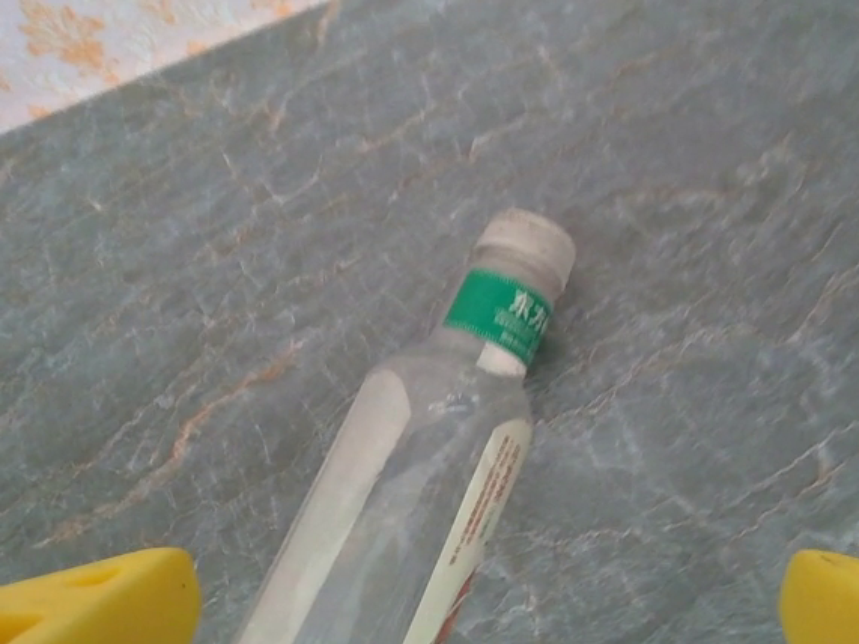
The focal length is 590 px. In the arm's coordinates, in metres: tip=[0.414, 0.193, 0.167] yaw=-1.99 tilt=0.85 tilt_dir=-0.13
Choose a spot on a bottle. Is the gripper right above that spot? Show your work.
Bottle: at (346, 628)
Spot straight below the gripper: (610, 574)
Error right in the picture ~ -0.078 m
Error up in the picture ~ -0.017 m
Picture right, in the arm's axes = (cos(yaw), sin(yaw)) = (cos(-1.99), sin(-1.99)) = (-0.407, -0.913)
Picture up, in the arm's axes = (-sin(yaw), cos(yaw)) = (0.913, -0.407)
Move = error right * picture right + error up * picture up = -0.078 * (-0.407, -0.913) + (-0.017) * (0.913, -0.407) = (0.016, 0.078) m
New position = tip + move = (0.414, 0.193) + (0.016, 0.078) = (0.430, 0.271) m
Distance to move = sqrt(0.016**2 + 0.078**2) = 0.080 m
Lined up (within 0.02 m)? 0.080 >= 0.02, so no
